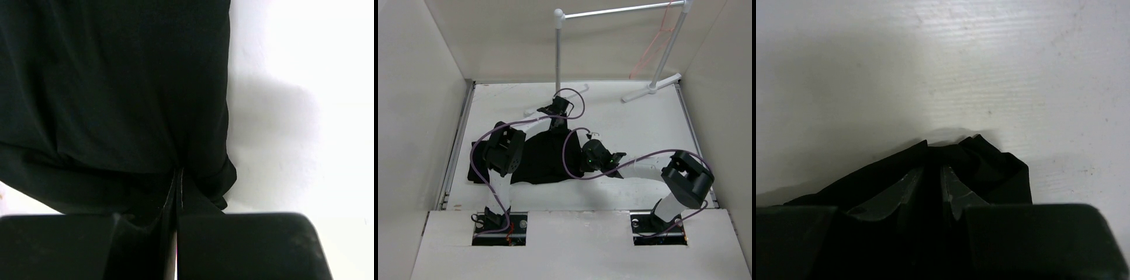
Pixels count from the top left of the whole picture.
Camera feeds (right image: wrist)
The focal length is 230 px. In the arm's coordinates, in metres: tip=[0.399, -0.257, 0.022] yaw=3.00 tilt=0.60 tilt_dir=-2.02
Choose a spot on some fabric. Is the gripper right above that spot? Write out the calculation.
Fabric: pixel (989, 166)
Spot straight below the gripper: (935, 168)
Gap right in the picture ≈ 0.036 m
Gap up in the picture ≈ 0.000 m
Picture right, in the arm's axes = (cos(yaw), sin(yaw)) = (cos(3.00), sin(3.00)) = (-0.990, 0.141)
Picture up, in the arm's axes = (-sin(yaw), cos(yaw)) = (-0.141, -0.990)
Move = gap right × picture right + gap up × picture up = 0.036 × (-0.990, 0.141) + 0.000 × (-0.141, -0.990) = (-0.036, 0.005) m
Goal = tip + move = (0.399, -0.257) + (-0.036, 0.005) = (0.363, -0.252) m
Length of the move = √((-0.036)² + 0.005²) = 0.036 m
Lined up (within 0.02 m)? 0.036 ≥ 0.02, so no
